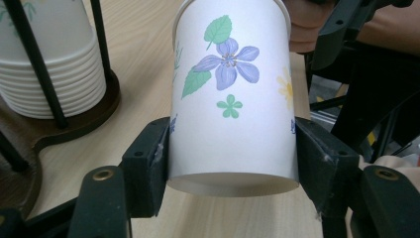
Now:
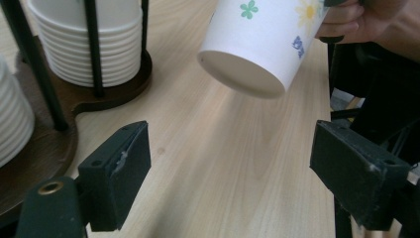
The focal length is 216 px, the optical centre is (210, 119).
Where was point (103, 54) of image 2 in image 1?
[59, 84]
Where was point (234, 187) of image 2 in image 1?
[213, 204]
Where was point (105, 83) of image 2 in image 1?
[67, 113]
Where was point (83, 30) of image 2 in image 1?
[29, 64]
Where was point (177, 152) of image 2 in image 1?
hidden
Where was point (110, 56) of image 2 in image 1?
[68, 84]
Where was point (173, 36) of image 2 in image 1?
[143, 51]
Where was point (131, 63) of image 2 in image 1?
[94, 88]
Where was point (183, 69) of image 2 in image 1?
[154, 85]
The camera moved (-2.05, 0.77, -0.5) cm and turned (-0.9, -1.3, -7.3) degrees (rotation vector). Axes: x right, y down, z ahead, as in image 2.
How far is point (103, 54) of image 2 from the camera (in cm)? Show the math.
Match in image 1: (59, 84)
Lens distortion: small
Corrected for the turn = (59, 84) rotated by (0.9, 1.3, 7.3) degrees = (71, 63)
Disparity in x = 71 − 103 = -32 px
Pixels from centre = 71 − 210 = -139 px
Depth = (focal length × move right − pixels from centre × move ahead) ÷ disparity = (216 × (-2.05) − (-139) × (-0.5)) ÷ (-32) = (-442.8 − 69.5) ÷ (-32) = -512.3 ÷ (-32) = 16.0 cm
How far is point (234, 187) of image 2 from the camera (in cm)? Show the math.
Match in image 1: (213, 204)
Lens distortion: small
Corrected for the turn = (213, 204) rotated by (0.9, 1.3, 7.3) degrees = (207, 200)
Disparity in x = 207 − 234 = -27 px
Pixels from centre = 207 − 210 = -3 px
Depth = (focal length × move right − pixels from centre × move ahead) ÷ disparity = (216 × (-2.05) − (-3) × (-0.5)) ÷ (-27) = (-442.8 − 1.5) ÷ (-27) = -444.3 ÷ (-27) = 16.5 cm
